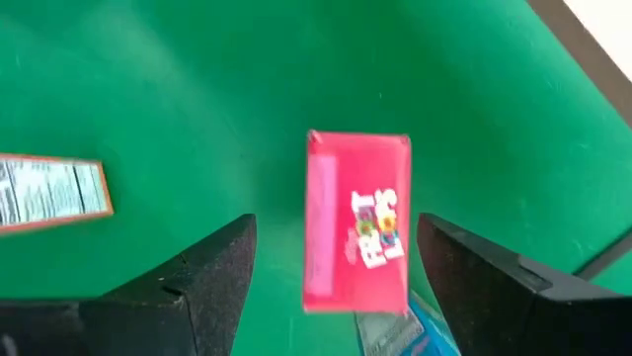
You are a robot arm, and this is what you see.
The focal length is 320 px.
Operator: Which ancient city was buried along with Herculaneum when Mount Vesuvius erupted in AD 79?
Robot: Pompeii was buried in that eruption.
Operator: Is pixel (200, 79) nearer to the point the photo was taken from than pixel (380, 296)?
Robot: no
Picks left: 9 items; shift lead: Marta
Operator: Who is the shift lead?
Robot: The shift lead is Marta.
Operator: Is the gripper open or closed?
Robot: The gripper is open.
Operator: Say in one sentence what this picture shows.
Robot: A pink-red box lies on a green surface between the two dark jaws of a gripper, with parts of other items nearby.
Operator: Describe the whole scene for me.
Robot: The camera looks down at a green surface with a pink-red box in the middle, between two black gripper jaws. A white item with an orange-red edge and dark printing is partly in view on the left, and a blue and grey item pokes out below the box. A brown strip and a pale area show in the upper right corner.
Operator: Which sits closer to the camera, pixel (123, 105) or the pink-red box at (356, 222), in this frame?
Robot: the pink-red box at (356, 222)
